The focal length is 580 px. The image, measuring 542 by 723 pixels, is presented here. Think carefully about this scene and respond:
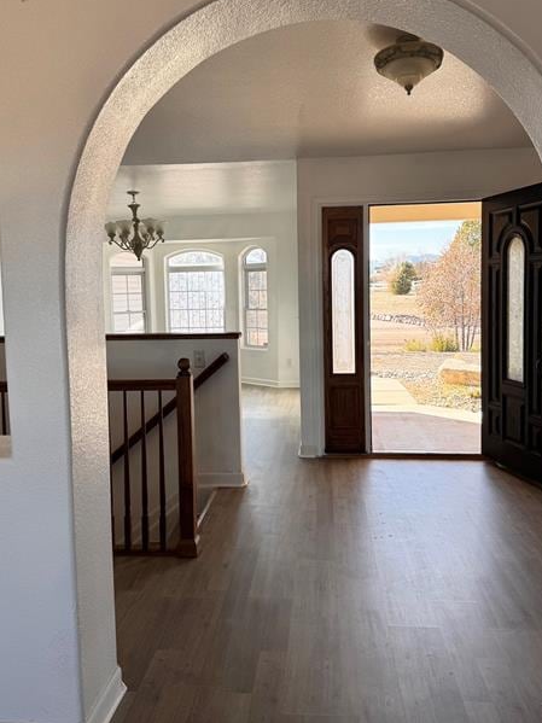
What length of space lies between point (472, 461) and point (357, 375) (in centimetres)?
116

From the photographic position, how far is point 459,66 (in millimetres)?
2869

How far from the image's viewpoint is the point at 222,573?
2.94 m

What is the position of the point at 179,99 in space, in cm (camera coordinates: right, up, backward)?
(-54, 154, -333)

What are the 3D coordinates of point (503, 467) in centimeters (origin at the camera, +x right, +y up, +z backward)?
(182, -83, -455)

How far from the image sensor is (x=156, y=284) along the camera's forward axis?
909 cm

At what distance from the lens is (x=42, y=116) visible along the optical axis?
1.60 meters

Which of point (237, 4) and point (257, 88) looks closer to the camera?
point (237, 4)

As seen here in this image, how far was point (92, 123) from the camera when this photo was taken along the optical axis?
1602 millimetres

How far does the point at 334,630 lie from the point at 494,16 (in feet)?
7.37

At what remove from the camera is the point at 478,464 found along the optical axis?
470cm

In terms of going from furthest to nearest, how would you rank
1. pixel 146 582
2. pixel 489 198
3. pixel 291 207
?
pixel 291 207, pixel 489 198, pixel 146 582

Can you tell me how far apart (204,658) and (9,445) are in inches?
44.8

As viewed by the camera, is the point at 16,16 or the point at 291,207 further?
the point at 291,207

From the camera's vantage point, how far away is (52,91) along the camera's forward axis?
1.59m

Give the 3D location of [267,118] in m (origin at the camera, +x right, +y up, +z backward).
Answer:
(-0.02, 1.58, -3.71)

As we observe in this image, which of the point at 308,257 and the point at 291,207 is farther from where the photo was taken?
the point at 291,207

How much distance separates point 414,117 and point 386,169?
0.99m

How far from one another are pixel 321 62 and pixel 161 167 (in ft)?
8.14

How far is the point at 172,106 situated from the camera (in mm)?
3463

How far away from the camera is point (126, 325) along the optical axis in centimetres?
919

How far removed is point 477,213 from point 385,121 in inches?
161

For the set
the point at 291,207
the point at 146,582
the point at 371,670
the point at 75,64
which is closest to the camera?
the point at 75,64
